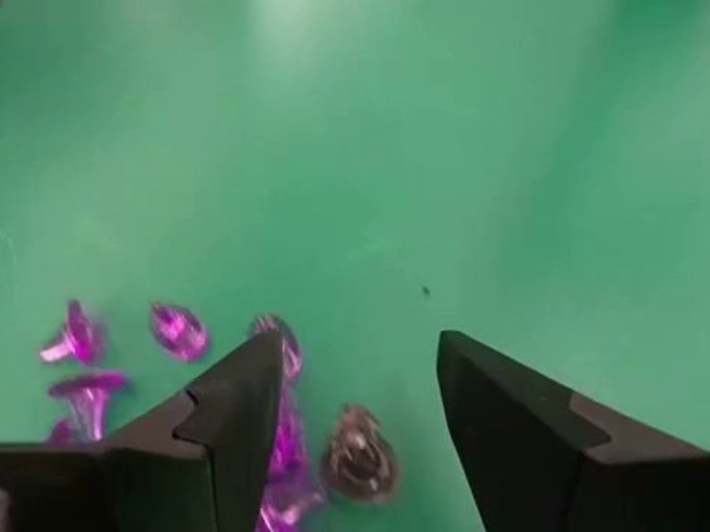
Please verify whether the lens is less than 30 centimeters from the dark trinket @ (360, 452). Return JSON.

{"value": true}

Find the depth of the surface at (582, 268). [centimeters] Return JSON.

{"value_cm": 17.3}

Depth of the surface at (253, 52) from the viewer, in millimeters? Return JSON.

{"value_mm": 241}

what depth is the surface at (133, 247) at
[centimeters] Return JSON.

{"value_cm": 18.0}

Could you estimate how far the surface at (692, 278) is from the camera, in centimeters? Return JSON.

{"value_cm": 17.0}

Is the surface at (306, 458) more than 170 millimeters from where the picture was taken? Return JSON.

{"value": false}

